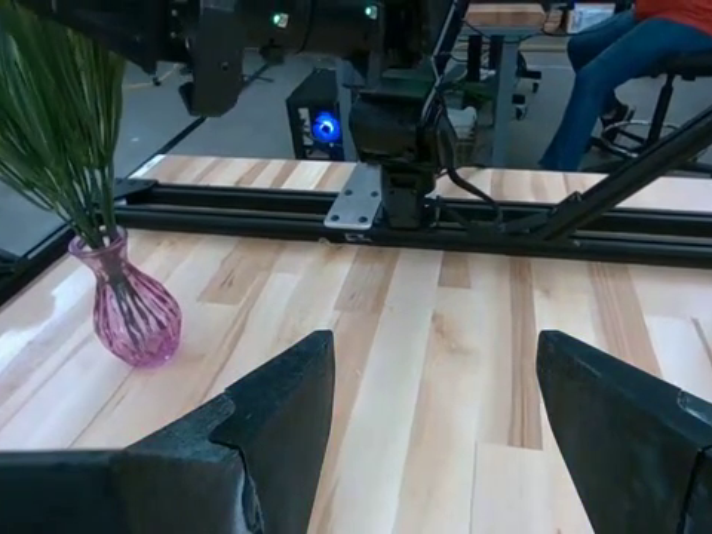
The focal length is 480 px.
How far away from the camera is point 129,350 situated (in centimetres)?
37.2

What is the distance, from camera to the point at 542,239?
458 mm

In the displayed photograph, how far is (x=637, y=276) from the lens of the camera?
42.6 centimetres

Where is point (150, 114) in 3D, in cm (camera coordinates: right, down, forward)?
(-139.5, -103.7, 338.1)

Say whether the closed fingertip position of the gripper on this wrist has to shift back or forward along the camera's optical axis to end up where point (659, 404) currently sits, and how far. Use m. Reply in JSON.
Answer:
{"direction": "back", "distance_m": 0.042}

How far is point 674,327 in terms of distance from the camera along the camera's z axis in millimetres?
372

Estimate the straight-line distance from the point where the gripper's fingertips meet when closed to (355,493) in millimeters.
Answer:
220

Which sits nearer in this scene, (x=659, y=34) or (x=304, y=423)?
(x=304, y=423)

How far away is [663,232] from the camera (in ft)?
1.499

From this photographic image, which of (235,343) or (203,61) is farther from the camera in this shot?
(235,343)

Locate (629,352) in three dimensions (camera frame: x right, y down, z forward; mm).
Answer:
(213, 66, 356)

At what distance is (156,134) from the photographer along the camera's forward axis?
10.112 feet

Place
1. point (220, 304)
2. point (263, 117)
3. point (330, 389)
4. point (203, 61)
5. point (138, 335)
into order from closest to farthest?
point (330, 389) → point (203, 61) → point (138, 335) → point (220, 304) → point (263, 117)

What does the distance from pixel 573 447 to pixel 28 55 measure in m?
0.290

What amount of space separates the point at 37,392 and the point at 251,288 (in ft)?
0.600

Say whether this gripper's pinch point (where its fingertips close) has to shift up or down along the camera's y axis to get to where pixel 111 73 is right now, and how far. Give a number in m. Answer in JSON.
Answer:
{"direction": "up", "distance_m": 0.126}

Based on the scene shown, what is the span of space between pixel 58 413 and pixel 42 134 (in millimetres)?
211

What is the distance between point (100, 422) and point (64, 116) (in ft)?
0.697

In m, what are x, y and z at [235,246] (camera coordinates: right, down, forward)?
(-0.128, -0.021, 0.523)

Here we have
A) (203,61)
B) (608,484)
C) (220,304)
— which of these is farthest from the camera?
(220,304)

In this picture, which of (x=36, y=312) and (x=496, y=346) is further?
(x=36, y=312)

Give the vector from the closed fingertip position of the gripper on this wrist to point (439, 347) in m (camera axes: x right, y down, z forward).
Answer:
(0.049, 0.045, 0.272)

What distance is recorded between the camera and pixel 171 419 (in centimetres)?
35.1

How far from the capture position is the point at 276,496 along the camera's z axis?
0.070m

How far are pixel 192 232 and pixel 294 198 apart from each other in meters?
0.120

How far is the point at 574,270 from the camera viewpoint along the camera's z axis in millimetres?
441

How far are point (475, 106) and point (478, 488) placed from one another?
2.219m
